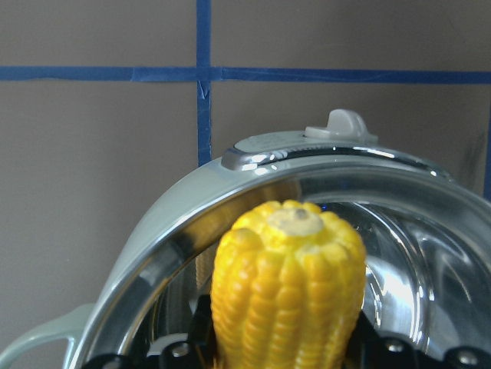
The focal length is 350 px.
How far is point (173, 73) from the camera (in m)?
0.256
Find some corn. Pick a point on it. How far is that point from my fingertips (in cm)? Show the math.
Where the fingertips would meet: pixel (275, 313), depth ≈ 16.0 cm
Corn: pixel (288, 280), depth ≈ 11.1 cm
Forward = object depth − fingertip depth = 11.1 − 16.0 = -4.9 cm
Right of the fingertips ≈ 0.1 cm
Down from the fingertips ≈ -2.8 cm
Distance = √(forward² + right² + down²) = √((-4.9)² + 0.1² + (-2.8)²) = 5.6 cm
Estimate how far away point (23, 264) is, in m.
0.260
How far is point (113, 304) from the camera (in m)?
0.139
